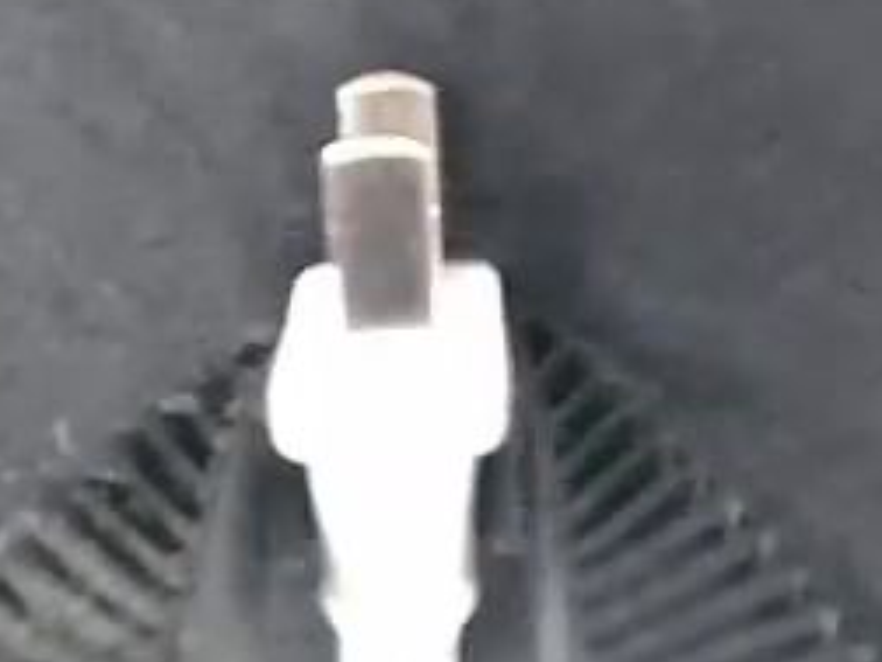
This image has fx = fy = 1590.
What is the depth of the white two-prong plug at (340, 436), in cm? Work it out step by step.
Real size ≈ 1.5 cm
Edge pixels: (267, 423), (477, 462)
Size in the image = √((477 - 267)² + (462 - 423)²) = 214 px
Distance from the camera = focal length × real size / size in the image = 1590 × 1.5 / 214 = 11.1 cm
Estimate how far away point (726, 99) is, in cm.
10.8
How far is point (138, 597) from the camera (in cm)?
9.4
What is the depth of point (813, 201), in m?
0.111
